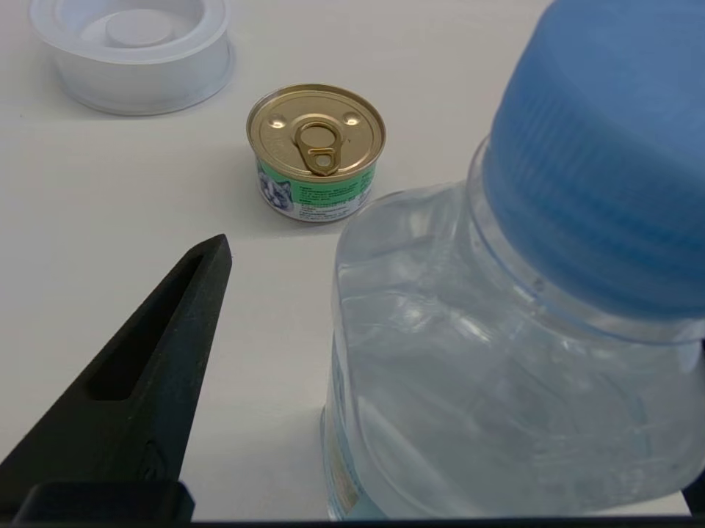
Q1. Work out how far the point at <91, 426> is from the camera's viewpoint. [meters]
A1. 0.070 meters

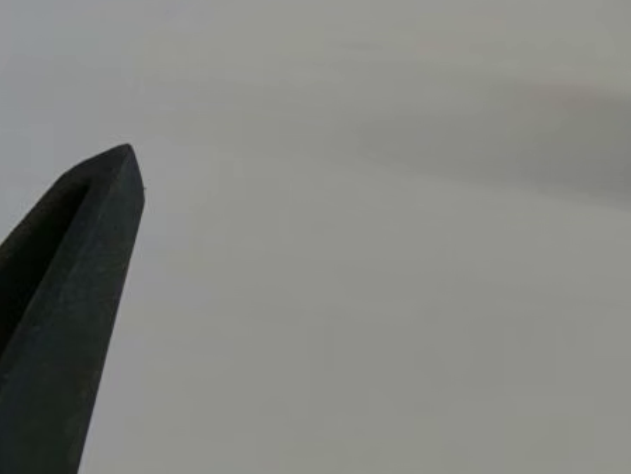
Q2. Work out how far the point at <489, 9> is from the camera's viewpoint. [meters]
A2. 0.362 meters

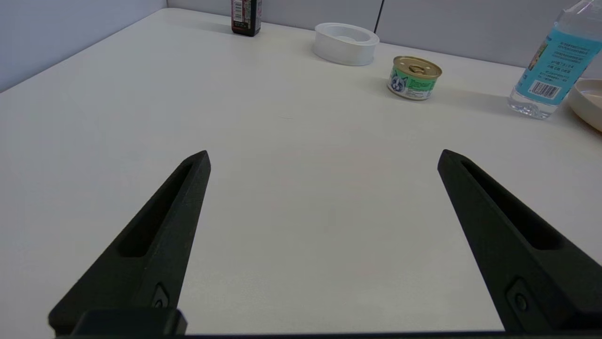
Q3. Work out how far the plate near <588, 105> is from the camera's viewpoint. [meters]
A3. 0.413 meters

